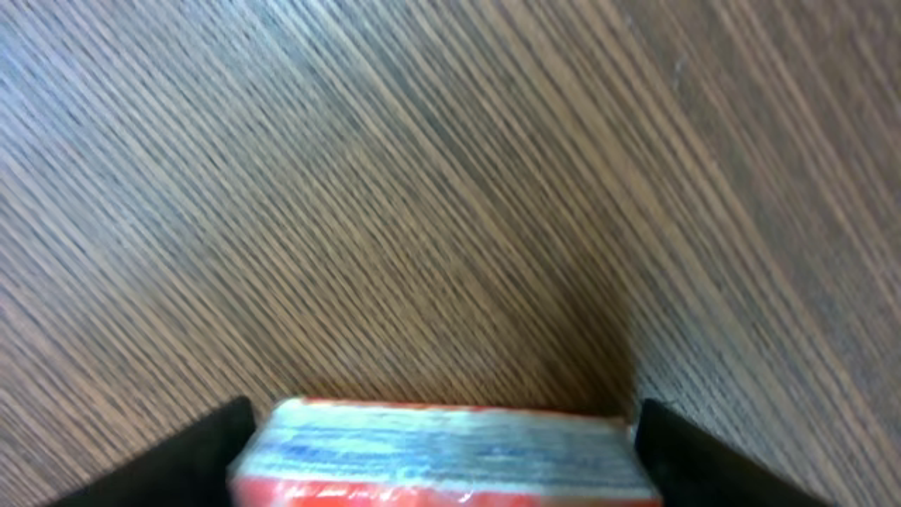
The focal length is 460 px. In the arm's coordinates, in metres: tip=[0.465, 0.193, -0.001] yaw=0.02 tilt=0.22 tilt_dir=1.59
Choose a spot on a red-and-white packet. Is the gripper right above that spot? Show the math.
Red-and-white packet: at (339, 452)
Going straight down, the gripper lands at: (445, 419)
Offset right in the image ≈ -0.019 m
Offset up in the image ≈ 0.001 m
Image right, in the arm's axes = (cos(yaw), sin(yaw)) = (cos(0.02), sin(0.02)) = (1.000, 0.020)
Image up, in the arm's axes = (-sin(yaw), cos(yaw)) = (-0.020, 1.000)
Move = offset right × image right + offset up × image up = -0.019 × (1.000, 0.020) + 0.001 × (-0.020, 1.000) = (-0.019, 0.001) m
Goal = tip + move = (0.465, 0.193) + (-0.019, 0.001) = (0.446, 0.194) m
Distance to move = √((-0.019)² + 0.001²) = 0.019 m
Lined up (within 0.02 m)? 0.019 < 0.02, so yes
